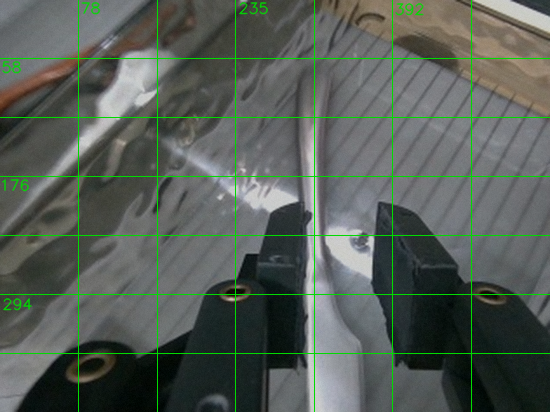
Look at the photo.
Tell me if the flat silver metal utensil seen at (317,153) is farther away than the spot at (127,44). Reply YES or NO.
YES
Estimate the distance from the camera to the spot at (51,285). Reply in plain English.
The estimated depth of the spot at (51,285) from the camera is 13.6 centimeters.
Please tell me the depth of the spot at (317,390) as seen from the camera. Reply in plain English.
From where the picture was taken, the spot at (317,390) is about 14.5 centimeters away.
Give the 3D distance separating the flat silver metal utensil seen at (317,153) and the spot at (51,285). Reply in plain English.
The vector from the flat silver metal utensil seen at (317,153) to the spot at (51,285) has a length of 12.2 centimeters.
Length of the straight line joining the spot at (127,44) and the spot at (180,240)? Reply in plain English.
Taking depth into account, the spot at (127,44) and the spot at (180,240) are 8.5 centimeters apart.
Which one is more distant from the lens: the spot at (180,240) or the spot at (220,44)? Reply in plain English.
Of the spot at (180,240) and the spot at (220,44), the more remote from the camera is the spot at (180,240).
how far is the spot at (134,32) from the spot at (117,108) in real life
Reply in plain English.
The segment joining the spot at (117,108) and the spot at (134,32) has a length of 2.8 centimeters.
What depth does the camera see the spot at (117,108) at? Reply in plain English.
The camera is separated from the spot at (117,108) by 14.3 centimeters.
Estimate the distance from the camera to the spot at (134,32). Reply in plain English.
From where the picture was taken, the spot at (134,32) is about 13.4 centimeters away.
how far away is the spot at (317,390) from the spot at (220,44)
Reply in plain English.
Measured in 3D, the distance from the spot at (220,44) to the spot at (317,390) is 13.4 centimeters.
